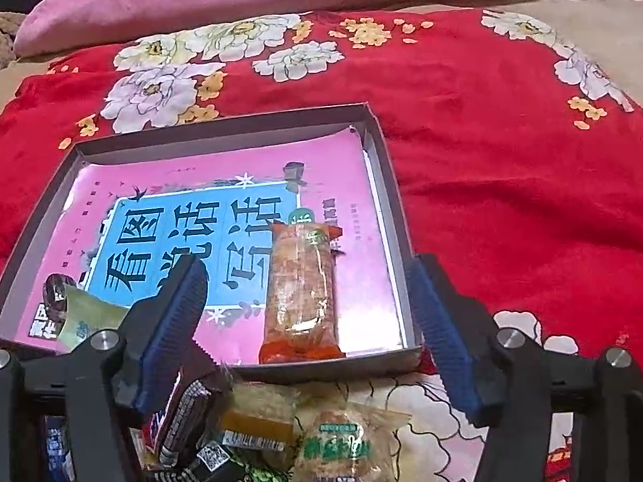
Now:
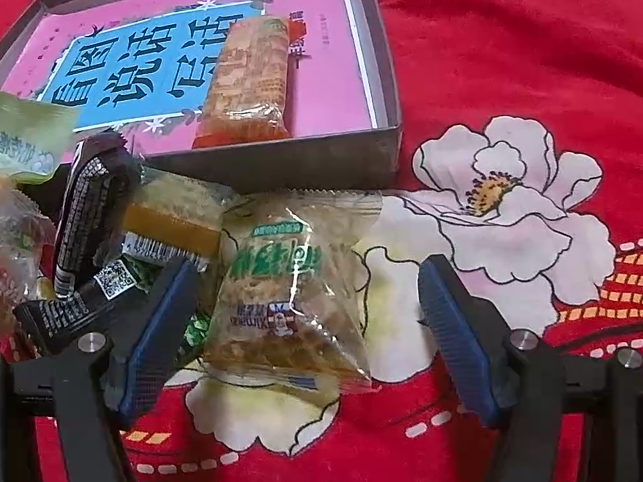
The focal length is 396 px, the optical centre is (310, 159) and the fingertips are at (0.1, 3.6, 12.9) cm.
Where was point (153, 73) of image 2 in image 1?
[205, 259]
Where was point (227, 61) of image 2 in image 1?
[280, 271]
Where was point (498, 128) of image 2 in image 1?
[507, 322]
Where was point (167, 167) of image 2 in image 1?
[245, 375]
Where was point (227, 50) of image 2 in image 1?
[277, 258]
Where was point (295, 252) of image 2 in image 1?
[353, 445]
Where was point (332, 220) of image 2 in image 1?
[374, 415]
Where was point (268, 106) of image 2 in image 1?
[321, 323]
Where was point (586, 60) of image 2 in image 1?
[588, 231]
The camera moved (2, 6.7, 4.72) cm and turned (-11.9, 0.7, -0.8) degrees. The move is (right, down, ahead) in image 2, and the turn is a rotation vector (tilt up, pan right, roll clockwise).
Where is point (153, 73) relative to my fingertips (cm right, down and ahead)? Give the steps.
Match in image 1: (205, 259)
Lens distortion: too large to triangulate
Depth by eye: about 22.9 cm
Right of the camera: about -9.8 cm
Down from the camera: about -5.3 cm
Offset = (right, down, depth) - fingertips = (-9.8, -5.3, 22.9) - (0.1, 3.6, 12.9) = (-9.9, -8.9, 10.0) cm
Is that point where the fingertips would close? no
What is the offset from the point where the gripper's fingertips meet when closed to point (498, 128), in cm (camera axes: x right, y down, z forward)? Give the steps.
Match in image 1: (507, 322)
Lens distortion: too large to triangulate
Depth by eye: about 16.3 cm
Right of the camera: about 8.4 cm
Down from the camera: about -1.4 cm
Offset = (right, down, depth) - fingertips = (8.4, -1.4, 16.3) - (0.1, 3.6, 12.9) = (8.3, -5.0, 3.4) cm
Is that point where the fingertips would close? no
